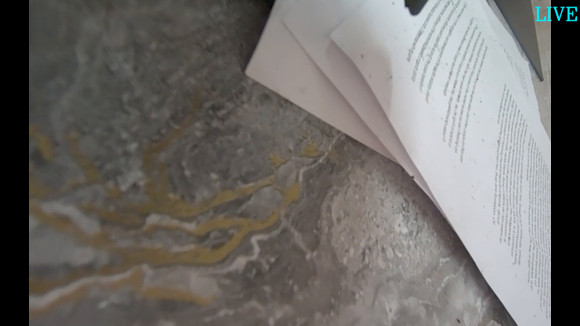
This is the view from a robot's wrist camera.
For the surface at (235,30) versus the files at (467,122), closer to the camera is the surface at (235,30).
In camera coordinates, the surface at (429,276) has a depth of 11 centimeters.
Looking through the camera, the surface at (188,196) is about 7 centimeters away.
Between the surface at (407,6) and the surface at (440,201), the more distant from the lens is the surface at (440,201).
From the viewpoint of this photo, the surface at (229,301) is 7 centimeters away.
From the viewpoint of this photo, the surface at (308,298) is 8 centimeters away.
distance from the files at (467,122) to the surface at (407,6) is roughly 10 centimeters
